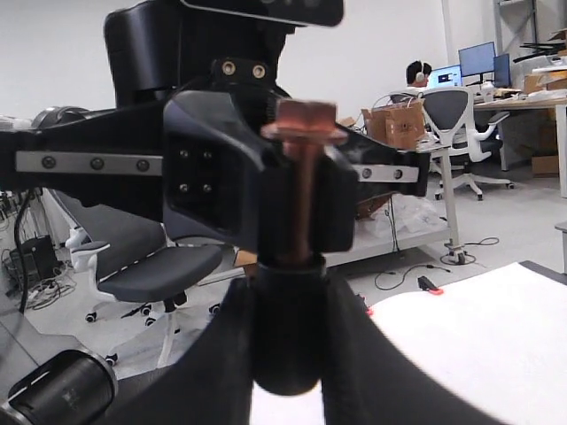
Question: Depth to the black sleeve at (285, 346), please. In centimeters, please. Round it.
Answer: 10 cm.

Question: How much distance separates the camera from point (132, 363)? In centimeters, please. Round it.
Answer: 218 cm.

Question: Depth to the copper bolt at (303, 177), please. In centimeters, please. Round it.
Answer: 10 cm.

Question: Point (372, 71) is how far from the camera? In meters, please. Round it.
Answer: 4.53 m.

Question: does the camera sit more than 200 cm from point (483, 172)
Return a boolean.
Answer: True

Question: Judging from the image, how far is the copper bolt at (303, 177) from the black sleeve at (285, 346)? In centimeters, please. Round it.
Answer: 4 cm.

